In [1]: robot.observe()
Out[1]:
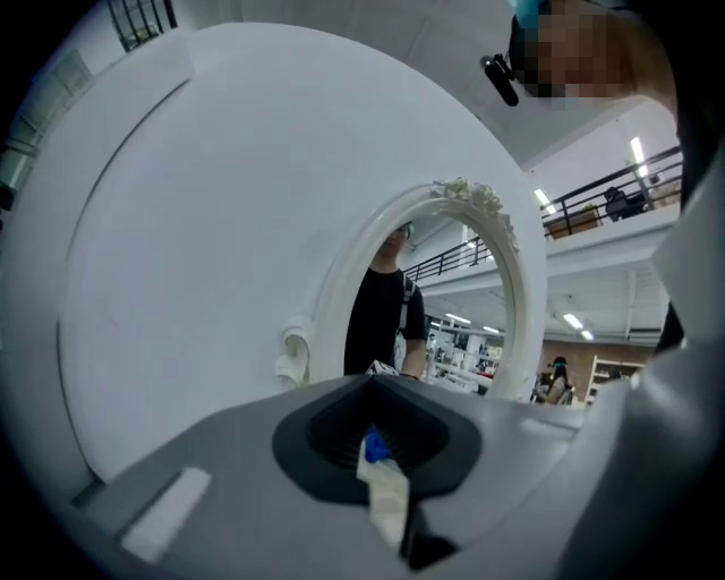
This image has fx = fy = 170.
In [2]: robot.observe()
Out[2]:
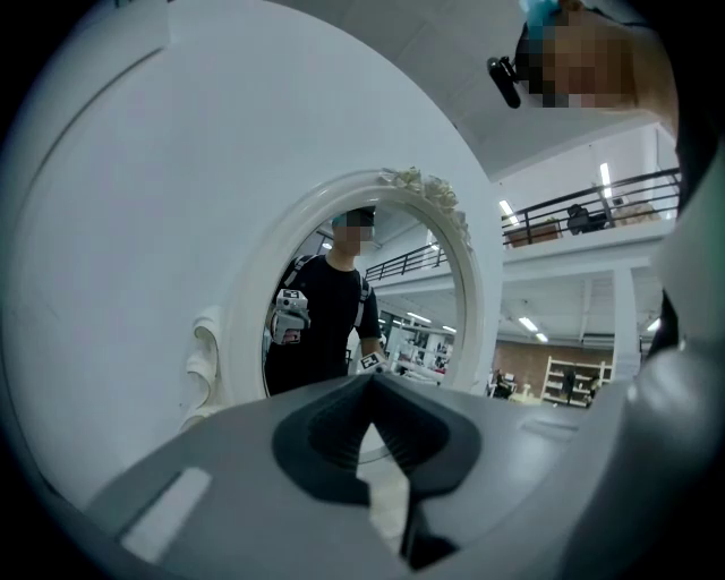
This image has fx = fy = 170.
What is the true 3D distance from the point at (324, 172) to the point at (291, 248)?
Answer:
14.2 centimeters
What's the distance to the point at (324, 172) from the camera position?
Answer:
24.4 centimeters
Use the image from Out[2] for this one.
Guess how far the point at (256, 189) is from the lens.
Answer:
20.4 centimeters
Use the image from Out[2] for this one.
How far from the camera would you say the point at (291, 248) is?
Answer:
21.9 centimeters
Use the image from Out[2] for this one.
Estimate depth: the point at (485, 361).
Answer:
46.5 centimeters
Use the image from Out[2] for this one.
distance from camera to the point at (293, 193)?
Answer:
22.3 centimeters
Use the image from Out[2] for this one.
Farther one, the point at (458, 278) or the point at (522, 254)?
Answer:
the point at (522, 254)
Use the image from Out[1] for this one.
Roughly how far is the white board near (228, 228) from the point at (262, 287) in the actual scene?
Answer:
12.0 centimeters
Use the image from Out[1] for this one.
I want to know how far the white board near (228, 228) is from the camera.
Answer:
22.8 centimeters
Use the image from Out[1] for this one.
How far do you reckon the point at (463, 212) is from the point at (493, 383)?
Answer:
47.3 centimeters
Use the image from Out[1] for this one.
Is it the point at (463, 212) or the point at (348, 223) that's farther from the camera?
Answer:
the point at (463, 212)
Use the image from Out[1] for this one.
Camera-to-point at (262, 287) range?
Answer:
23.6 centimeters
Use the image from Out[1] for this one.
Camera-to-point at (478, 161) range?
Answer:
42.2 centimeters
